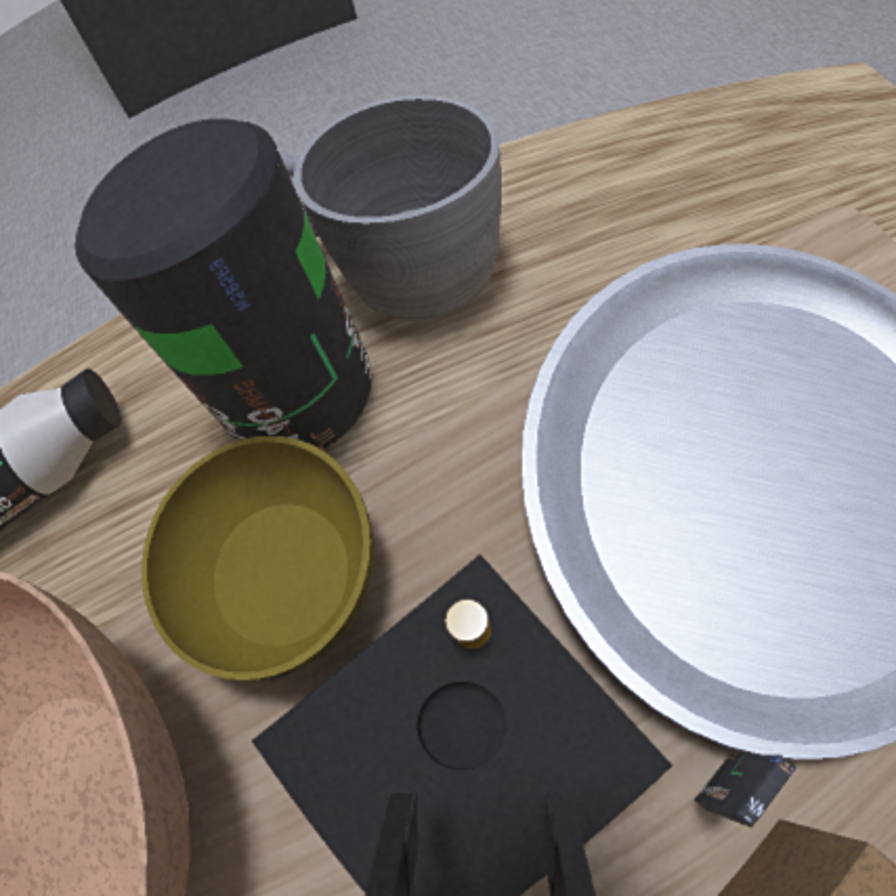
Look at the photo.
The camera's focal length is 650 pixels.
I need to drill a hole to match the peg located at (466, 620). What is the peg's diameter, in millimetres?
11
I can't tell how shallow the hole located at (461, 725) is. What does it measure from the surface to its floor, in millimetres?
7
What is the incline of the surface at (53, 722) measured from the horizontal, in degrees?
0
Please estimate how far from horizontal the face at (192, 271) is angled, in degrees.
89
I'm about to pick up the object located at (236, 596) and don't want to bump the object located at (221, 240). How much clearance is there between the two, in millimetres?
5
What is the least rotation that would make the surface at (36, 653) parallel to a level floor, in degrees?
47
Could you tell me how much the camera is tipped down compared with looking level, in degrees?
63
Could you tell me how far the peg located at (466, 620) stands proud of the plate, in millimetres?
16
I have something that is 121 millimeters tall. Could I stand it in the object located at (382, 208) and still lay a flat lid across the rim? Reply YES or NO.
NO.
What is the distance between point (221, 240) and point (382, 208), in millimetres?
157
